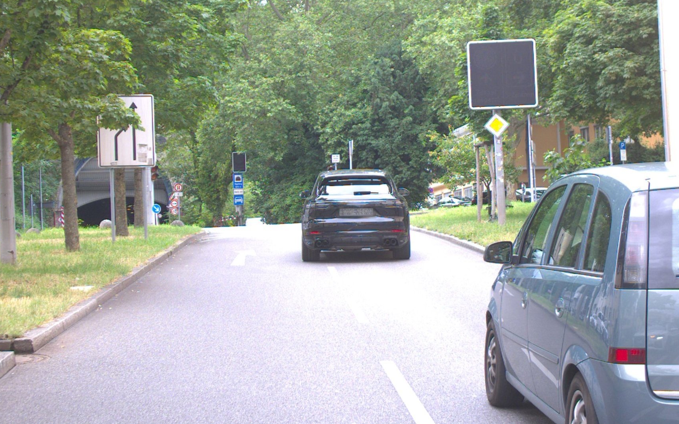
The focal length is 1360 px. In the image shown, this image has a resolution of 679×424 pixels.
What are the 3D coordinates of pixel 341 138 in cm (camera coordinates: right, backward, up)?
(12, -6986, 374)

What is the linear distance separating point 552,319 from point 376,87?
63.2 meters

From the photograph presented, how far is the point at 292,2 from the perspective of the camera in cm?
7613

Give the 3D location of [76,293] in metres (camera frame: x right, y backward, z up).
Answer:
(-3.18, -16.47, -0.98)

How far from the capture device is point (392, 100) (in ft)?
225

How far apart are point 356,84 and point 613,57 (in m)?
43.9

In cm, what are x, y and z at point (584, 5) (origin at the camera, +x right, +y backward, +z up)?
(580, -3220, 485)

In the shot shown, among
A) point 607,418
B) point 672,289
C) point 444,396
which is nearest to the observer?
point 672,289

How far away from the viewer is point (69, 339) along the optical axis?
13.1 metres

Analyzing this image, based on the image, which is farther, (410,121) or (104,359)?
(410,121)

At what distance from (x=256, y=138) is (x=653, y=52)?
43.0m

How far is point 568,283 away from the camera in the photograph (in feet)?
23.4

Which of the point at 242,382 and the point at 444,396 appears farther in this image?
the point at 242,382

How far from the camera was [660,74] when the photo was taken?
29916 mm

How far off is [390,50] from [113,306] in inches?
2191

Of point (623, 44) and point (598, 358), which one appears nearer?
point (598, 358)

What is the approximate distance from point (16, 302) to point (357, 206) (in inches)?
357

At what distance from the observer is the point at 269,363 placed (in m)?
11.5

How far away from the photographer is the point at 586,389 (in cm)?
635

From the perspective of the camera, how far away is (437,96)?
7015cm

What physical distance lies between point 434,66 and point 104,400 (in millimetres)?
58070

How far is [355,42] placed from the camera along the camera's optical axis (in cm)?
7581

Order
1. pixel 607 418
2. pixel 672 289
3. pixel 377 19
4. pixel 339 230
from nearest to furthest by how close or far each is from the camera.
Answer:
pixel 672 289 < pixel 607 418 < pixel 339 230 < pixel 377 19
